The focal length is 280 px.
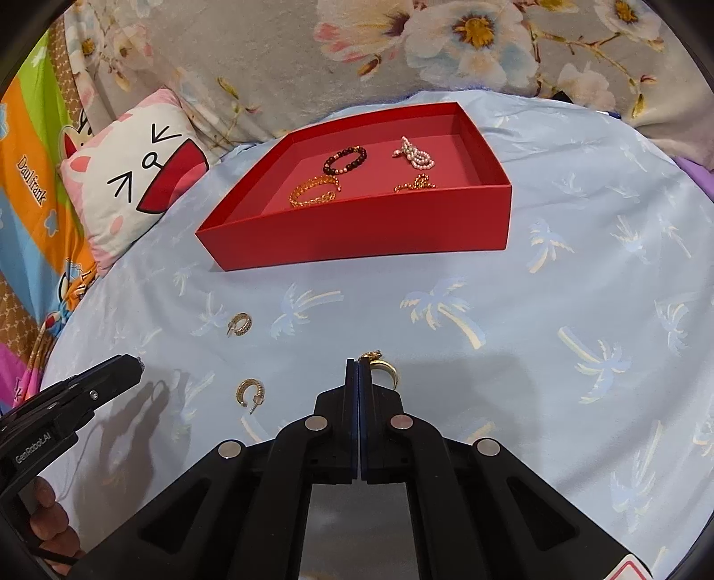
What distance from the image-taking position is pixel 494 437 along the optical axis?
0.329 ft

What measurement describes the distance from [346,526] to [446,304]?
127mm

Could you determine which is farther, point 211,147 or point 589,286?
point 211,147

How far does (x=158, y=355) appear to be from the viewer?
19.0 centimetres

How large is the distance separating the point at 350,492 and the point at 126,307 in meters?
0.346

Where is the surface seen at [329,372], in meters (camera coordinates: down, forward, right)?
(0.039, 0.145, -0.016)

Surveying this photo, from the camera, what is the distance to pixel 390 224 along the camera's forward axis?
169 millimetres

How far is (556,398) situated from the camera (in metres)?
0.101

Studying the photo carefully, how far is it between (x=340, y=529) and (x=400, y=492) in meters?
0.032

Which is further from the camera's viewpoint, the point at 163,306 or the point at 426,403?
the point at 163,306

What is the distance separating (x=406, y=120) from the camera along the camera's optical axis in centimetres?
30.5

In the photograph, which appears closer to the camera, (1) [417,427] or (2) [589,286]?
(1) [417,427]

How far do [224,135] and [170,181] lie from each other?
183mm

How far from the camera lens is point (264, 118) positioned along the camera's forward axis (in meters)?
0.470

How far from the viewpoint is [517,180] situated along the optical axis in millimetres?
211

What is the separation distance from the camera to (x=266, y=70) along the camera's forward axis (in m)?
0.368

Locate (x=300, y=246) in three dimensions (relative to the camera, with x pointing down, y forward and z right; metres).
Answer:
(-0.039, 0.198, -0.043)

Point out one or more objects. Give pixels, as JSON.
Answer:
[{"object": "gold ring", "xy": [384, 368]}]
